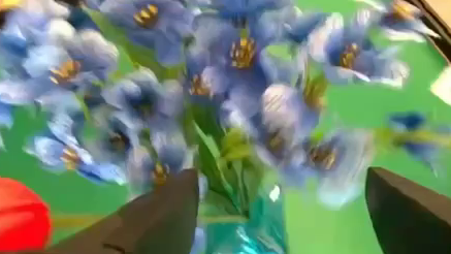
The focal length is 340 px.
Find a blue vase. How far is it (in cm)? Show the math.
Pixel: (247, 244)
Edges: (207, 231), (284, 226)
Size in the image = sqrt((284 - 207)**2 + (231 - 226)**2) = 77 px
Physical size ~ 6.4 cm
Distance = focal length * physical size / size in the image = 340 * 6.4 / 77 = 28.3 cm
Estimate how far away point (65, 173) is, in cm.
43.4
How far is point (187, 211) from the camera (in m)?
0.092
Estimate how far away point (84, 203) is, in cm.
40.8
